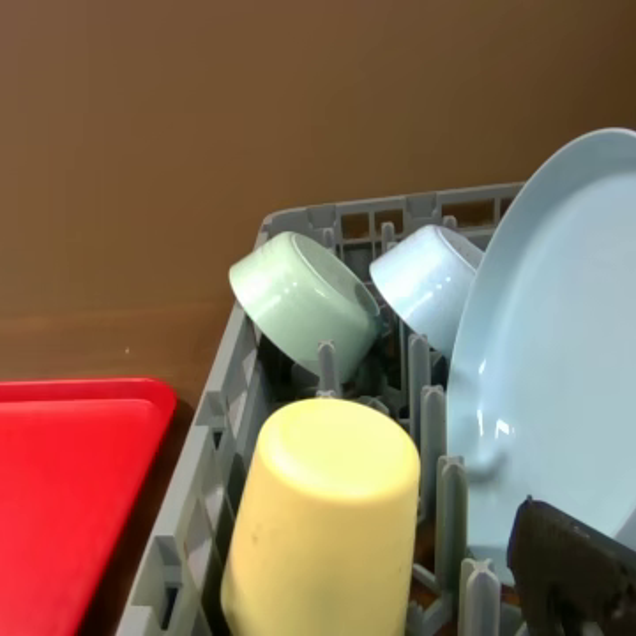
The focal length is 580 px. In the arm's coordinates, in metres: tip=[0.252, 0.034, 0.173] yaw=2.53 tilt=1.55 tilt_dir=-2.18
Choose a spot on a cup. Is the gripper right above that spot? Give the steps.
Cup: at (324, 514)
Going straight down, the gripper lands: below the picture
Gap right in the picture ≈ 0.017 m
Gap up in the picture ≈ 0.063 m
Picture right, in the arm's axes = (cos(yaw), sin(yaw)) = (cos(2.53), sin(2.53)) = (-0.819, 0.574)
Picture up, in the arm's axes = (-sin(yaw), cos(yaw)) = (-0.574, -0.819)
Move = gap right × picture right + gap up × picture up = 0.017 × (-0.819, 0.574) + 0.063 × (-0.574, -0.819) = (-0.050, -0.042) m
Target = tip + move = (0.252, 0.034) + (-0.050, -0.042) = (0.202, -0.008) m
Distance to move = √((-0.050)² + (-0.042)²) = 0.065 m
Lined up (within 0.02 m)? 0.065 ≥ 0.02, so no
